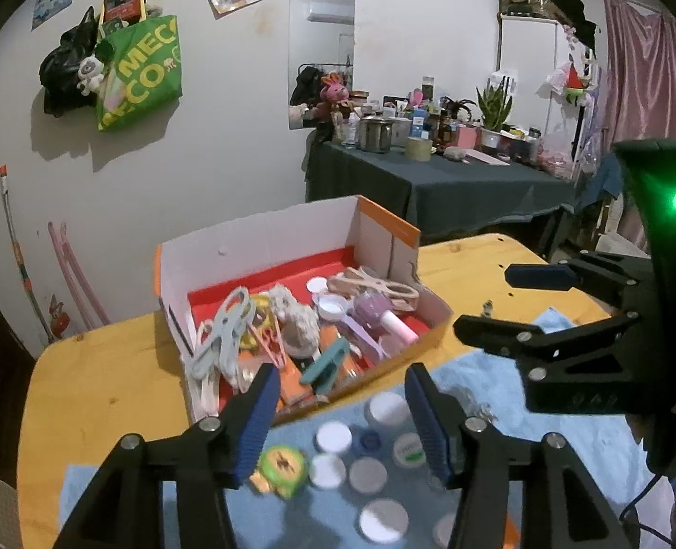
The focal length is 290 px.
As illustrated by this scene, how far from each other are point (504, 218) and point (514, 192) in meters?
0.106

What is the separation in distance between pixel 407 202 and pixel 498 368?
0.511 meters

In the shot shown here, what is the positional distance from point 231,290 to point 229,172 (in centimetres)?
89.1

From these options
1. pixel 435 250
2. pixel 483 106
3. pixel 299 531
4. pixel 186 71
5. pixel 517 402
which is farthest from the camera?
pixel 483 106

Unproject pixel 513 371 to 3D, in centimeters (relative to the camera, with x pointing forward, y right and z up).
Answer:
(27.8, 20.7, -11.0)

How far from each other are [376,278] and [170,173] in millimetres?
999

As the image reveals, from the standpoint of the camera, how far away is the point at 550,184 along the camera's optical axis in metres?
0.969

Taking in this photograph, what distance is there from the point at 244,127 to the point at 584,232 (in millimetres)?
2297

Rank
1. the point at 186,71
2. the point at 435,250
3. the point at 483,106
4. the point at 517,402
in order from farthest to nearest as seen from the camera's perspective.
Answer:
the point at 483,106
the point at 186,71
the point at 435,250
the point at 517,402

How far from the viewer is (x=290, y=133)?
1104 mm

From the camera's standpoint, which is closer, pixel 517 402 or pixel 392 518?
pixel 392 518

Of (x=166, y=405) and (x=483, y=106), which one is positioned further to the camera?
(x=483, y=106)

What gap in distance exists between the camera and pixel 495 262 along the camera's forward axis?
1.580ft

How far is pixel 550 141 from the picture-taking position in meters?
0.991

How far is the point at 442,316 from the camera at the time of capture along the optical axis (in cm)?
30.9

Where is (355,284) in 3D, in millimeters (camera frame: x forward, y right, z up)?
(354, 21, -12)

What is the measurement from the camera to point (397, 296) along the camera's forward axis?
1.085 feet

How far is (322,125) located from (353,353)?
105.2 centimetres

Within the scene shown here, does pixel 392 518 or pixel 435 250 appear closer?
pixel 392 518

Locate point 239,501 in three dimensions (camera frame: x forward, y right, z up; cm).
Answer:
(17.2, -8.3, -18.5)

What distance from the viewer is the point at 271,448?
194 millimetres

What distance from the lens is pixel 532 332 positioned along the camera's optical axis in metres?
0.112

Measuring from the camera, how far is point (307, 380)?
0.234 metres
